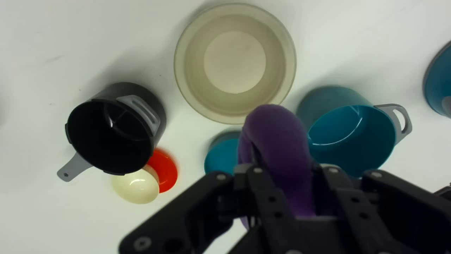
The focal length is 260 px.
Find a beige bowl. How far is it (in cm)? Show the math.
Position in the image: (235, 56)
Opposite edges: (180, 90), (288, 32)
Size in pixels = √((288 - 180)² + (90 - 32)²) = 123 px
Physical size ≈ 16.4 cm
Distance from the camera = focal length × physical size / size in pixels = 260 × 16.4 / 123 = 34.7 cm
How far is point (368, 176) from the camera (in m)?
0.118
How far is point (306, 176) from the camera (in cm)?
13.4
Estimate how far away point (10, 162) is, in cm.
46.5
